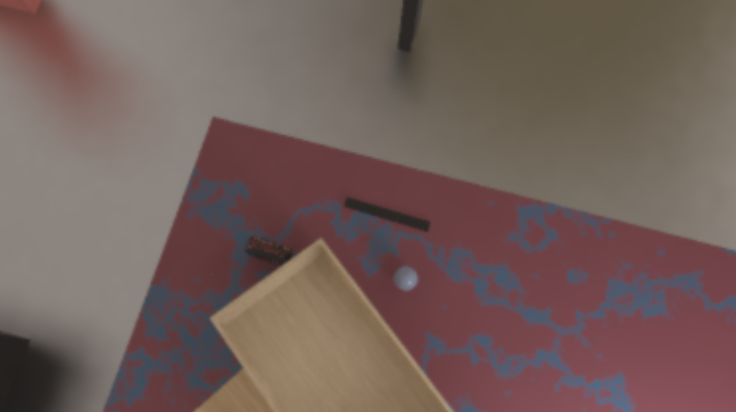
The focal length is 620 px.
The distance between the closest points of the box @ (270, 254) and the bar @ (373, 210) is 12.3 cm.
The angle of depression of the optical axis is 72 degrees.
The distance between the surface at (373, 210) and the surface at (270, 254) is 19.9 cm.
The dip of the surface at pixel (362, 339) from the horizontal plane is 0 degrees.
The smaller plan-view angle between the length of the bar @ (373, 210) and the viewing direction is 76 degrees.
